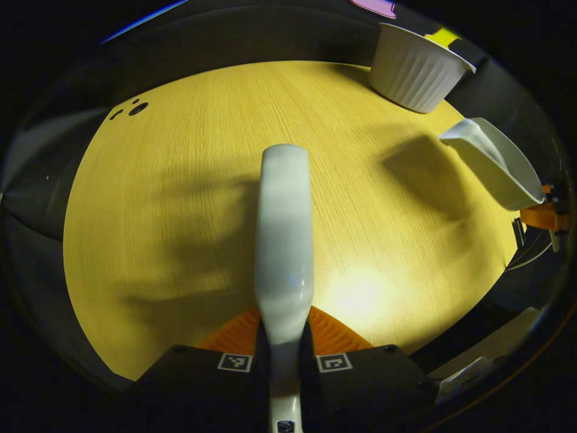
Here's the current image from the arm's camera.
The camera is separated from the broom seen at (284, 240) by 10.2 centimetres.
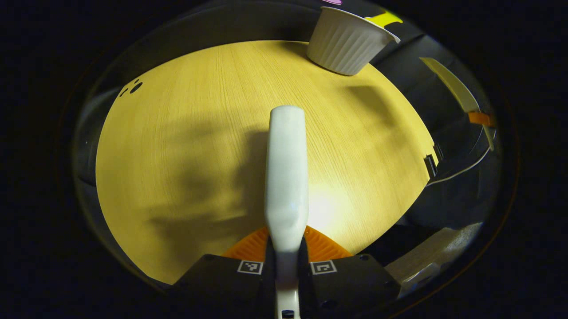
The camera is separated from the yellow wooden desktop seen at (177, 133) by 17.7 centimetres.
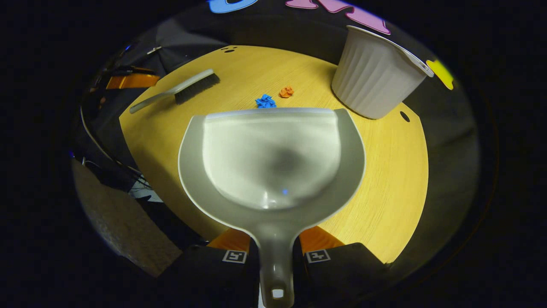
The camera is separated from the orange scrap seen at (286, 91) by 29.4 centimetres.
